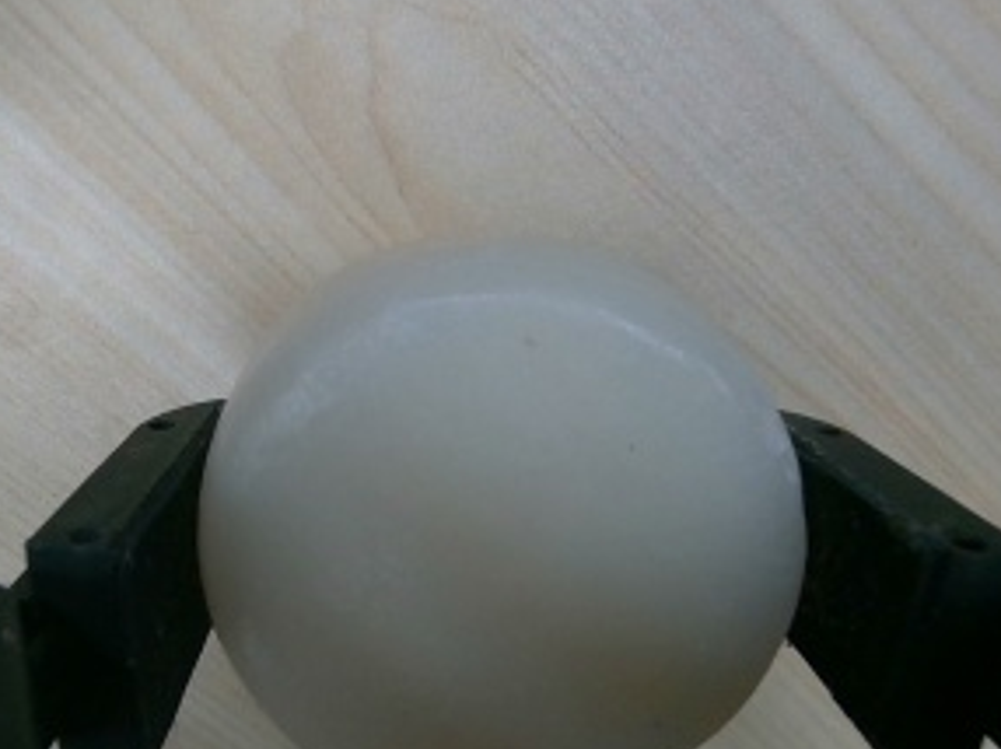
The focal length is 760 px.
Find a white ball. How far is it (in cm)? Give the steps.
Position in the image: (502, 502)
Endpoints: (201, 530), (803, 530)
Size in the image = 803 - 201 = 602 px
True size ≈ 6.3 cm
Depth = focal length * true size / size in the image = 760 * 6.3 / 602 = 8.0 cm
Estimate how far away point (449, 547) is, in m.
0.07
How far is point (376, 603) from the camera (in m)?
0.08
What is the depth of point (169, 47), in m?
0.12
